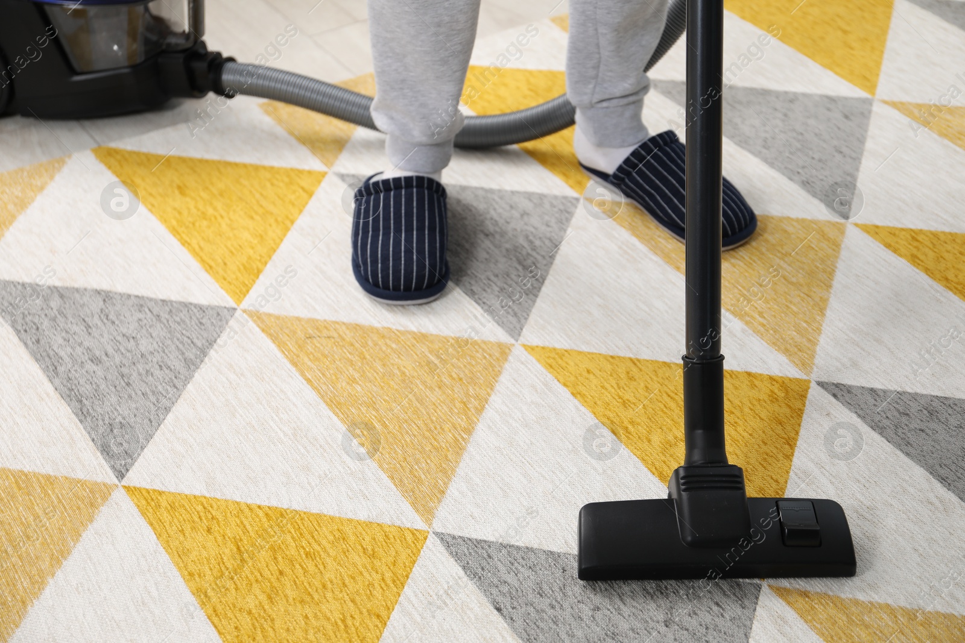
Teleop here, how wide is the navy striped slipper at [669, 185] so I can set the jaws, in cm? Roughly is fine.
Somewhere near 10cm.
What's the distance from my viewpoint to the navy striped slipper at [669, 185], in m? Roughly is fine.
Maybe 1.36m.
